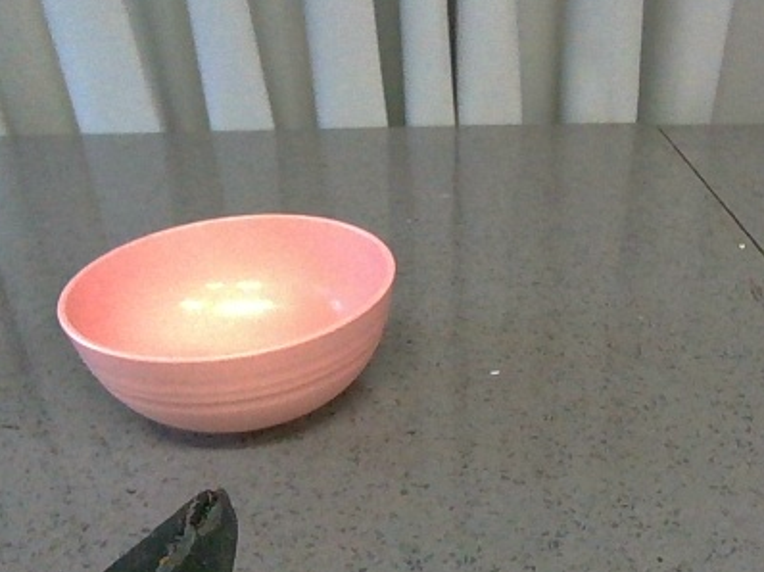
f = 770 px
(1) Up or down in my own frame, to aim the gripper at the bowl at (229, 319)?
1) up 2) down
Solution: 2
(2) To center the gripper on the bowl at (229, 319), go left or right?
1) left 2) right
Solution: 1
